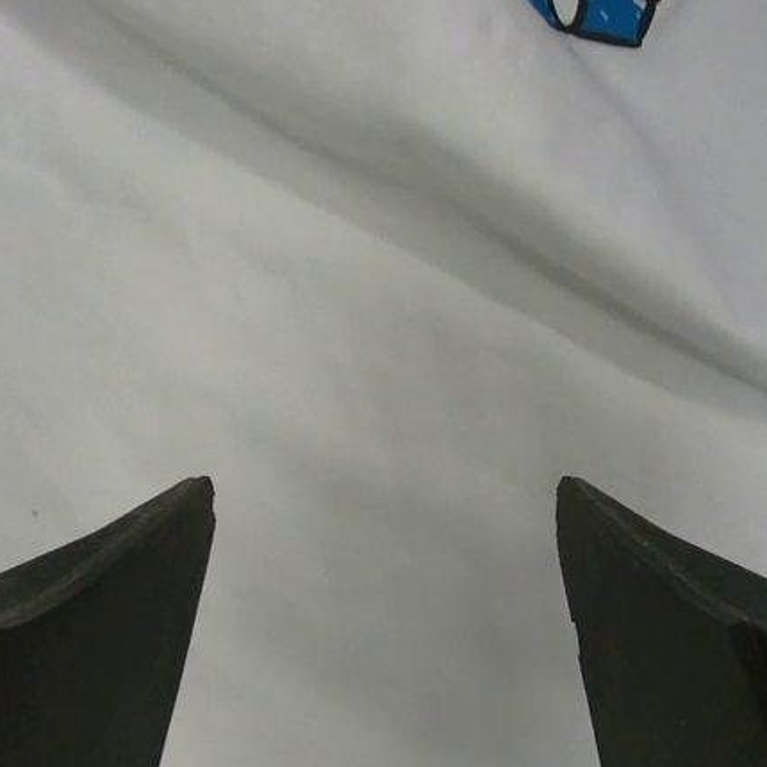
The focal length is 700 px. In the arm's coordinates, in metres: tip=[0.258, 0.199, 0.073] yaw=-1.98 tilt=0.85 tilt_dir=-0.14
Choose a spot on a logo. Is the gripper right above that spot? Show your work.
Logo: at (605, 6)
Going straight down, the gripper lands at: (446, 458)
Gap right in the picture ≈ 0.043 m
Gap up in the picture ≈ 0.123 m
Picture right, in the arm's axes = (cos(yaw), sin(yaw)) = (cos(-1.98), sin(-1.98)) = (-0.398, -0.917)
Picture up, in the arm's axes = (-sin(yaw), cos(yaw)) = (0.917, -0.398)
Move = gap right × picture right + gap up × picture up = 0.043 × (-0.398, -0.917) + 0.123 × (0.917, -0.398) = (0.096, -0.088) m
Target = tip + move = (0.258, 0.199) + (0.096, -0.088) = (0.354, 0.111) m
Distance to move = √(0.096² + (-0.088)²) = 0.130 m
Lined up (within 0.02 m)? 0.130 ≥ 0.02, so no
